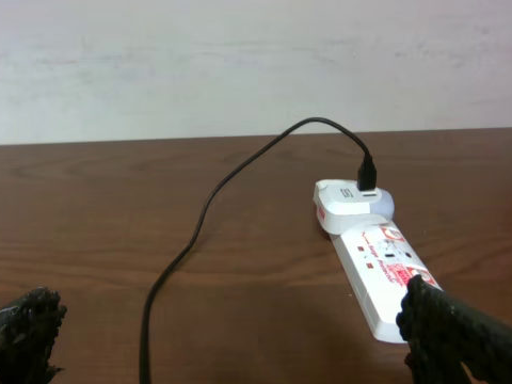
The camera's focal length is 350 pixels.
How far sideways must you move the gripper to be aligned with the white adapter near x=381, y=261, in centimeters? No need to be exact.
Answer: Probably 14 cm right.
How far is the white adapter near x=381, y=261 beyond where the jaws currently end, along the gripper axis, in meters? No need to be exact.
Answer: Estimated 0.18 m.
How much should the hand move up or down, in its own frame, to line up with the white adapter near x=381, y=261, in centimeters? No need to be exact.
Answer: It's 11 cm down in the gripper's frame.
